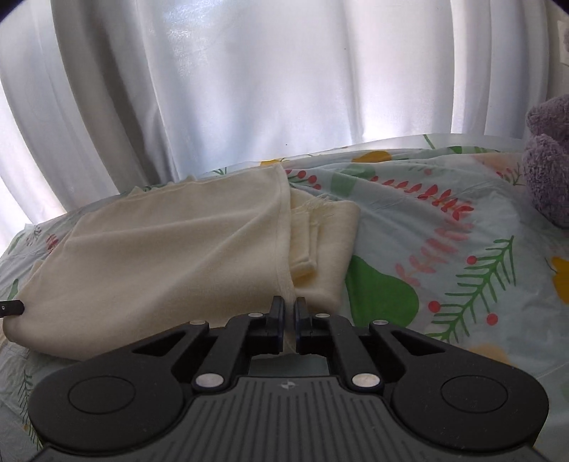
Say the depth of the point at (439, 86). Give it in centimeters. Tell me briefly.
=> Maybe 32.5 centimeters.
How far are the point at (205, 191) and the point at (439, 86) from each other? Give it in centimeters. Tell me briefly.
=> Estimated: 40.0 centimeters.
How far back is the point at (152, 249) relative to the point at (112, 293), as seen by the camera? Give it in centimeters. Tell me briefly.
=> Approximately 3.0 centimeters.
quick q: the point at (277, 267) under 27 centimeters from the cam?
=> yep
